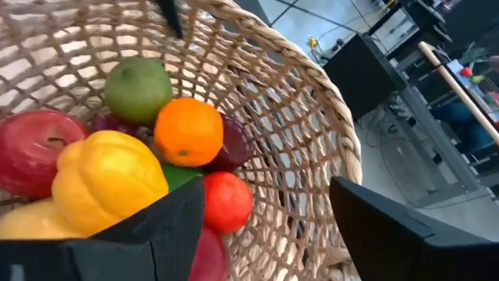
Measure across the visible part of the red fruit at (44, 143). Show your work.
True size ~ 7.3 cm
Endpoints: (44, 110), (44, 197)
Apparent size = 197 - 110 = 87 px
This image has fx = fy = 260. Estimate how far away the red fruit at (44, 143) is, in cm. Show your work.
Distance from the camera = focal length * true size / apparent size = 260 * 7.3 / 87 = 21.8 cm
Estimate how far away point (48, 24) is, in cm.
19.5
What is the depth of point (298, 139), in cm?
29.3
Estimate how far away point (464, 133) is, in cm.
215.3
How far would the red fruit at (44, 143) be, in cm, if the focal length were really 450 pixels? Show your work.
Distance from the camera = focal length * true size / apparent size = 450 * 7.3 / 87 = 37.8 cm
